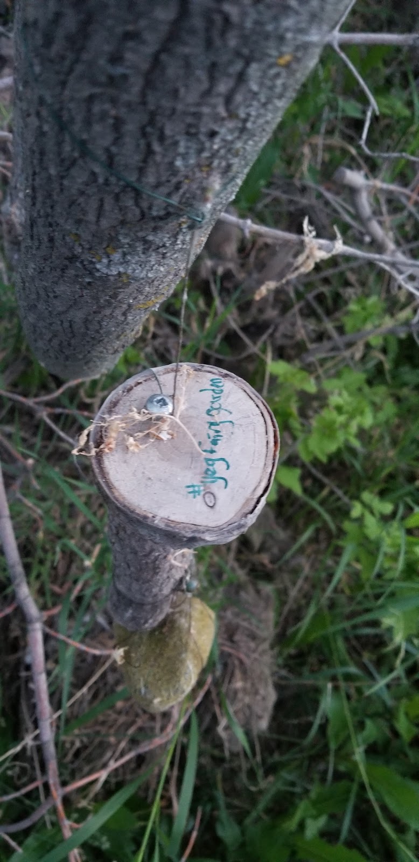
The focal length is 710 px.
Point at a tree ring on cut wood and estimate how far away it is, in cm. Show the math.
Position in the image: (188, 454)
Endpoints: (95, 423), (271, 480)
Apparent size = √((271 - 95)² + (480 - 423)²) = 185 px
Physical size ≈ 7.5 cm
Depth = focal length × physical size / apparent size = 710 × 7.5 / 185 = 28.8 cm
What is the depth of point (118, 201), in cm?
24.1
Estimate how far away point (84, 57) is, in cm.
20.8
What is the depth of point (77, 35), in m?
0.206
